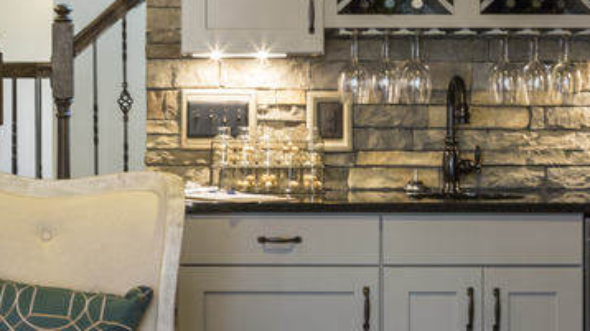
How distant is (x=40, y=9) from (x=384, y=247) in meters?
3.91

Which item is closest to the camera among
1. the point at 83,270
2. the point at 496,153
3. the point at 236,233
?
the point at 83,270

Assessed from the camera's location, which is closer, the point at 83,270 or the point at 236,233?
the point at 83,270

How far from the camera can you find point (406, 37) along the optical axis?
4099mm

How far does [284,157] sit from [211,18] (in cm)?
52

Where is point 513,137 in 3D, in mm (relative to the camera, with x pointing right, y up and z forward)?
(738, 96, 4161)

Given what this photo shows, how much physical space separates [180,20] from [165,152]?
451 mm

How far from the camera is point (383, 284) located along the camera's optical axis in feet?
11.7

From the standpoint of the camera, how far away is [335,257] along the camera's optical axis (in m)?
3.55

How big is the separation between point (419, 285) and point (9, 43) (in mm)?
4006

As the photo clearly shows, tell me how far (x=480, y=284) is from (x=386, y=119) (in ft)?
2.53

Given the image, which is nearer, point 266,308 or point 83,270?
point 83,270

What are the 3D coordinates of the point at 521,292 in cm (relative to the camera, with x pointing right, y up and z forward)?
(66, -37, 361)

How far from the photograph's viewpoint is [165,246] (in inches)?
105

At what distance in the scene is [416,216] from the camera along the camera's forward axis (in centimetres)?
357

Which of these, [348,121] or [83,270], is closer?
[83,270]

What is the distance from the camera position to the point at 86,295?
2.60 meters

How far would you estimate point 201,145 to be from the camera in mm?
4043

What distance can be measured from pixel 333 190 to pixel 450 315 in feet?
2.24

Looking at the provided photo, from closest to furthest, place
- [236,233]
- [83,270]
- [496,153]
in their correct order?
[83,270]
[236,233]
[496,153]

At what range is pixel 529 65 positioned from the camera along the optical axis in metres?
3.97

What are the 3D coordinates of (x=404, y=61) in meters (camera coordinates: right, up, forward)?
(0.36, 0.35, 4.05)

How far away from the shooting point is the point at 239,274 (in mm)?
3526
